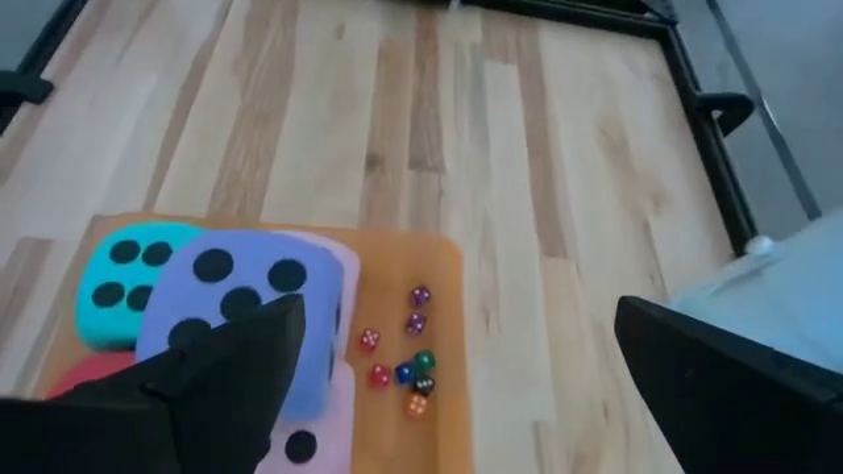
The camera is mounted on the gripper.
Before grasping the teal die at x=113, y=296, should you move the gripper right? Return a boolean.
False
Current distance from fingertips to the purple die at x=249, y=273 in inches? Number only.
4.8
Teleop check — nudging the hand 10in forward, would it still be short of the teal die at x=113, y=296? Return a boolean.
False
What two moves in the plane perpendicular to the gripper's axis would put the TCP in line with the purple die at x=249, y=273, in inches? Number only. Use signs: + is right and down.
(-3.5, 1.0)
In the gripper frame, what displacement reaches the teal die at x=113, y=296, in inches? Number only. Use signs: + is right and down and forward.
(-7.7, 2.6, 5.1)
